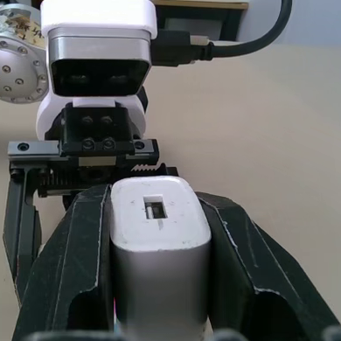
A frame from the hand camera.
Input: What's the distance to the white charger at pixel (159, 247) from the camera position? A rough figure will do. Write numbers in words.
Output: seventy millimetres
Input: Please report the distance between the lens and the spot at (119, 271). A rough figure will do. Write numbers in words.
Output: seventy-two millimetres
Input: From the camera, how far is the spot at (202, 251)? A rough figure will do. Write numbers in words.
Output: seventy-three millimetres
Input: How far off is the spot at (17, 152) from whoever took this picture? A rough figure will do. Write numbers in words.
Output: one hundred sixty-two millimetres
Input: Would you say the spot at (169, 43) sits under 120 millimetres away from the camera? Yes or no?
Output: no
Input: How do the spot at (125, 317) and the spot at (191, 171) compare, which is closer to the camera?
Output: the spot at (125, 317)
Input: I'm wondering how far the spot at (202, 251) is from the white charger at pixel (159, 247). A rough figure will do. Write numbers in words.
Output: nine millimetres
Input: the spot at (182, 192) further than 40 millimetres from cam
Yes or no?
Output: yes
